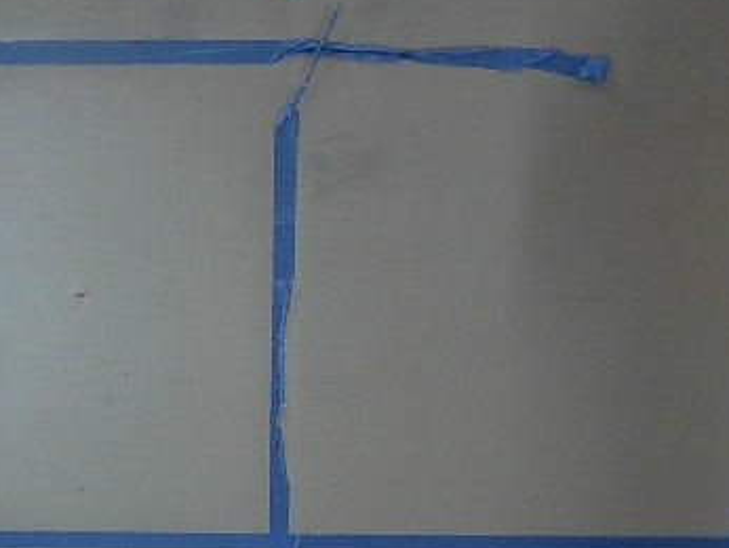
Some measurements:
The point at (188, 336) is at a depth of 44.3 cm.
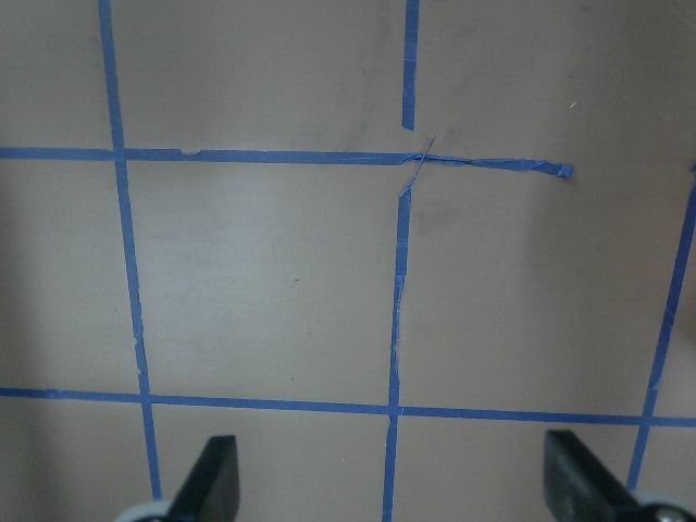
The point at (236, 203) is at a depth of 43.4 cm.
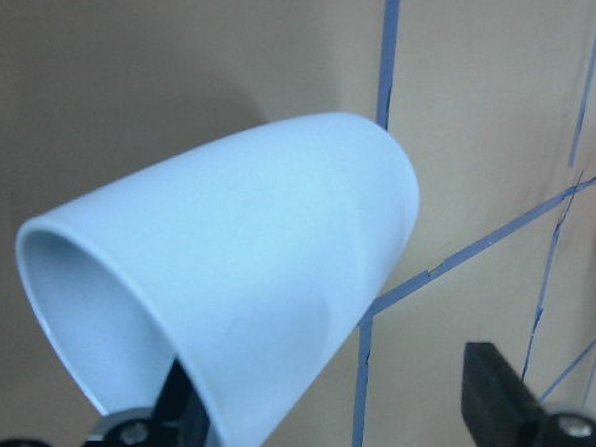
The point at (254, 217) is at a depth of 13.6 cm.
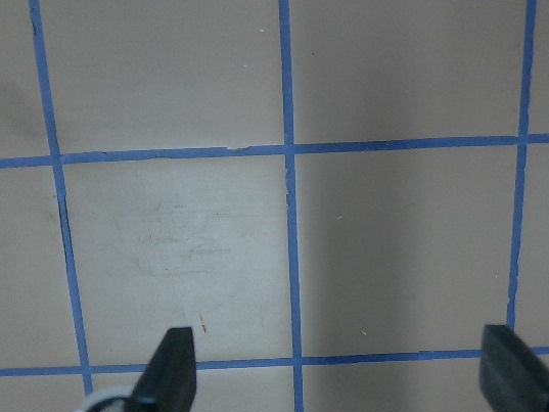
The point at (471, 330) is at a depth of 51.6 cm.
